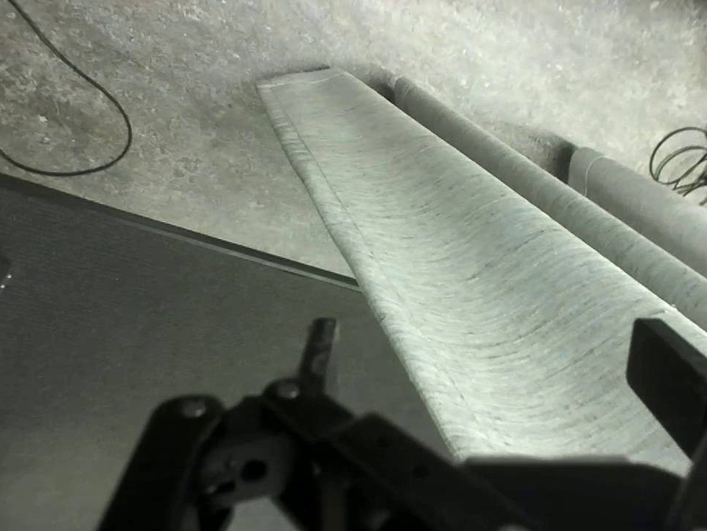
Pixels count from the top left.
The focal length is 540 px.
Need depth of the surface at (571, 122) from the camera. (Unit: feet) 4.9 feet
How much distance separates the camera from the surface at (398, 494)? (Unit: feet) 0.3 feet
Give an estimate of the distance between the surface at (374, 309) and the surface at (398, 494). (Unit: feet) 1.0 feet
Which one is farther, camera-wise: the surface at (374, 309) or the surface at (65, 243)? The surface at (65, 243)
